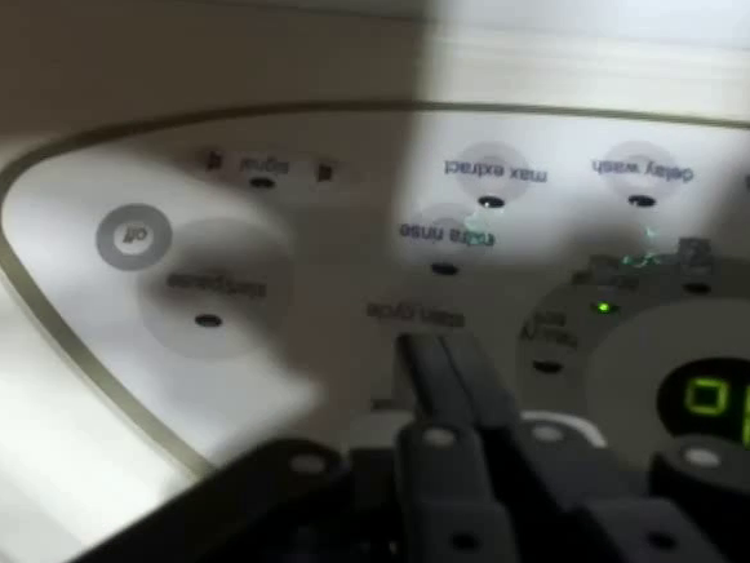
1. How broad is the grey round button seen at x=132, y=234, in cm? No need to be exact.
2 centimeters
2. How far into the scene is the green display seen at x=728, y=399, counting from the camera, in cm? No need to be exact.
20 centimeters
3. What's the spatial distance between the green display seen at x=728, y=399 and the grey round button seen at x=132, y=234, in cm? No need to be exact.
14 centimeters
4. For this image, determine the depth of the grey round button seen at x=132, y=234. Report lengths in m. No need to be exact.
0.23 meters
